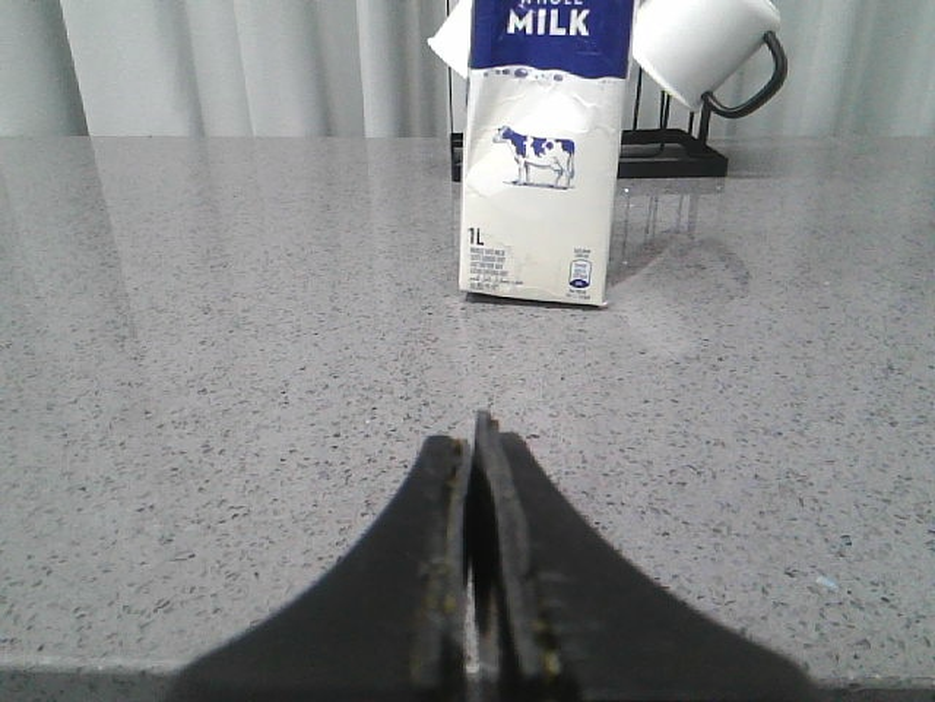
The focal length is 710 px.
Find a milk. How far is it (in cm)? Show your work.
Pixel: (547, 73)
Opposite edges: (465, 141), (616, 153)
Apparent span = sqrt((616 - 465)**2 + (153 - 141)**2) = 151 px
Actual span ~ 7.0 cm
Depth = focal length * actual span / apparent span = 710 * 7.0 / 151 = 32.9 cm
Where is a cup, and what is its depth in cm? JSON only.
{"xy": [690, 43], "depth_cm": 52.2}
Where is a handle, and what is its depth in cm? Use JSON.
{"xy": [780, 66], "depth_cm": 52.5}
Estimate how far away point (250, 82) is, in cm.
74.3
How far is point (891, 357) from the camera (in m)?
0.315
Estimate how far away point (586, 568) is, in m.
0.077
